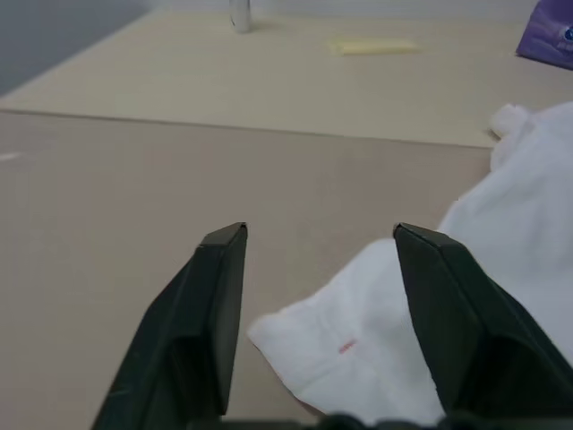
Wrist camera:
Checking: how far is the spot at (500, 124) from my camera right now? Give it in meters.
0.303 m
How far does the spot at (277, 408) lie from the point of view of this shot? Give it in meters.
0.145 m
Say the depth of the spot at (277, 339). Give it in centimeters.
16.7 cm
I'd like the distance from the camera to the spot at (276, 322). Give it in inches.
6.9 in
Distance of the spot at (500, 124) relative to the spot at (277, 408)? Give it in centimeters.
29.5 cm
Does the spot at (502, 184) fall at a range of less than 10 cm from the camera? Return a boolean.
false
